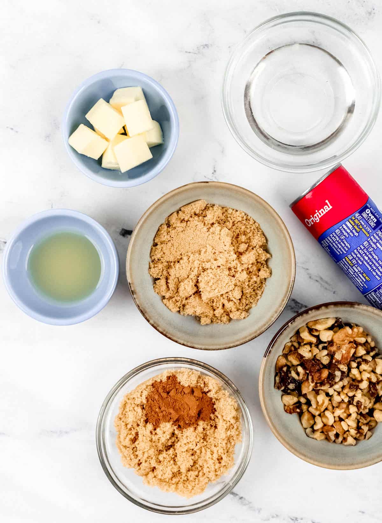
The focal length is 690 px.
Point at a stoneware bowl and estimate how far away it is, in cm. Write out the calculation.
Position in the image: (191, 324)
Edges: (132, 296), (291, 241)
Span in pixels = √((291 − 132)² + (296 − 241)²) = 168 px
Real span ≈ 15.3 cm
Distance = focal length × real span ÷ span in pixels = 690 × 15.3 ÷ 168 = 62.8 cm
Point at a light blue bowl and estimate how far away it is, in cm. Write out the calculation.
Position in the image: (106, 92)
Edges: (96, 74), (150, 179)
Span in pixels = √((150 − 96)² + (179 − 74)²) = 118 px
Real span ≈ 10.8 cm
Distance = focal length × real span ÷ span in pixels = 690 × 10.8 ÷ 118 = 63.2 cm
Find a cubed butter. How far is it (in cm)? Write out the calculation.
Position in the image: (105, 119)
Edges: (93, 105), (118, 132)
Span in pixels = √((118 − 93)² + (132 − 105)²) = 37 px
Real span ≈ 3.3 cm
Distance = focal length × real span ÷ span in pixels = 690 × 3.3 ÷ 37 = 61.5 cm
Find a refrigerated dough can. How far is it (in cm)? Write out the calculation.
Position in the image: (346, 228)
Edges: (321, 178), (381, 308)
Span in pixels = √((381 − 321)² + (308 − 178)²) = 143 px
Real span ≈ 12.6 cm
Distance = focal length × real span ÷ span in pixels = 690 × 12.6 ÷ 143 = 60.8 cm
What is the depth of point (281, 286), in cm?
62.9
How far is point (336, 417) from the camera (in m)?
0.629
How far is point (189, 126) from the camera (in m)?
0.672
